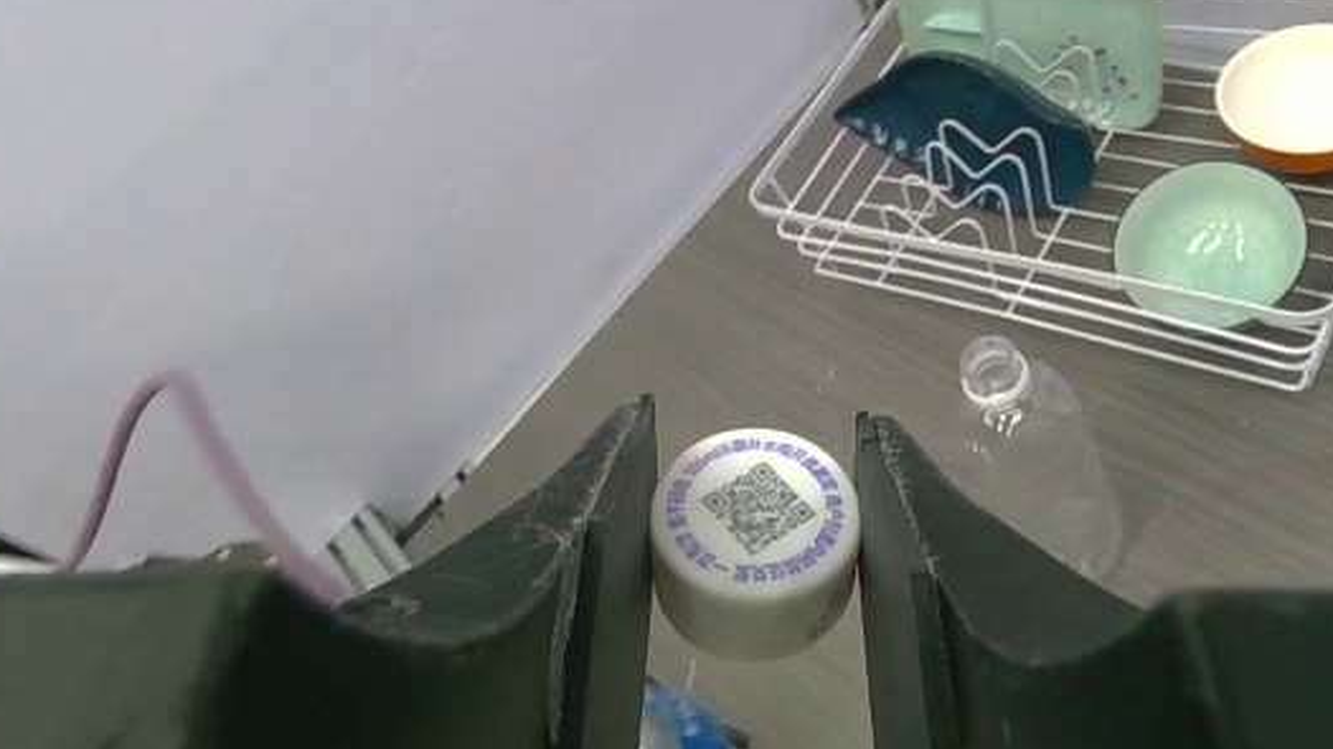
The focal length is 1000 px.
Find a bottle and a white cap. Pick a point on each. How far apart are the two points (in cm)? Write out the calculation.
Bottle: at (1034, 468), depth ≈ 49.3 cm
White cap: at (757, 519), depth ≈ 12.9 cm
Offset in the image plane ≈ 13.9 cm
Depth offset = 49.3 - 12.9 = 36.4 cm
Straight-line distance = sqrt(offset in the image plane^2 + depth offset^2) = sqrt(13.9^2 + 36.4^2) = 39.0 cm
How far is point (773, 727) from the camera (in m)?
0.62
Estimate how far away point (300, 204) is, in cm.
77.3
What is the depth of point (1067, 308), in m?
0.70
